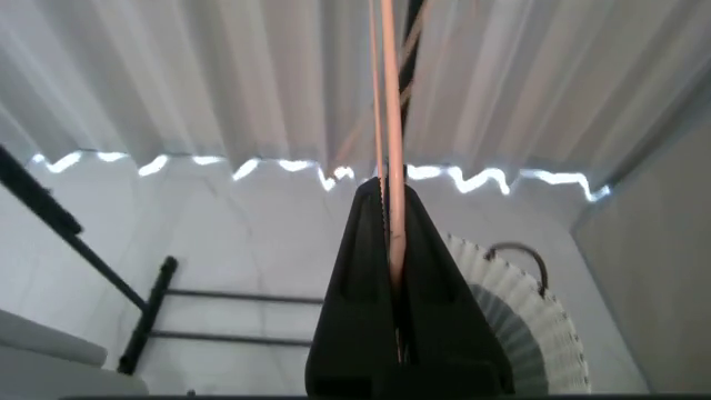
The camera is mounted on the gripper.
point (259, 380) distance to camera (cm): 105
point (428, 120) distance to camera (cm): 135
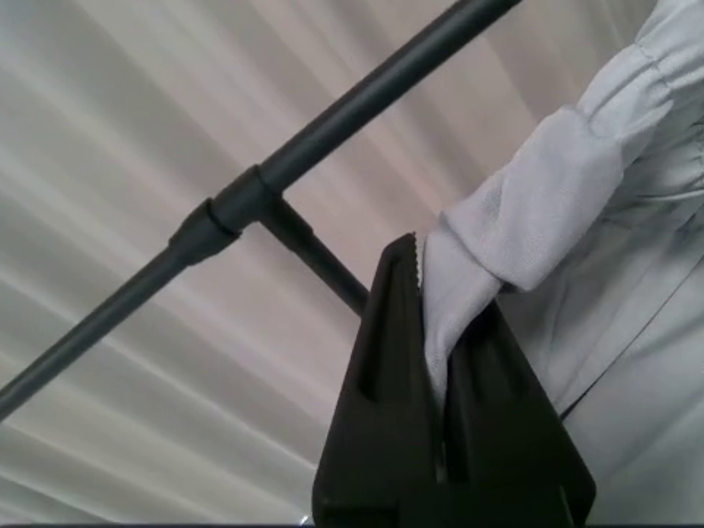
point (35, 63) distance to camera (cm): 90
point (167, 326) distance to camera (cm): 122
